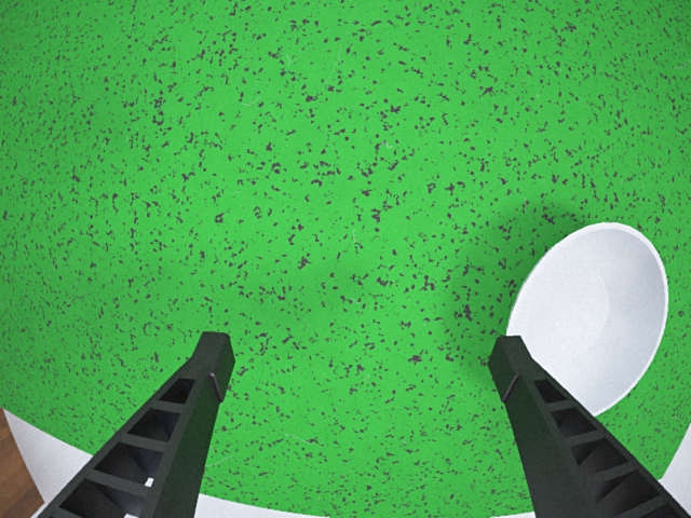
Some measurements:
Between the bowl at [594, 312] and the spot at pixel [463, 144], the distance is 0.128 meters.
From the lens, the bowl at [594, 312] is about 0.174 meters away.
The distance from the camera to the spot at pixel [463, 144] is 0.168 meters.
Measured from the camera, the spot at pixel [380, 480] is 0.205 meters away.
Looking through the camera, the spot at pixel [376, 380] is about 0.192 meters away.
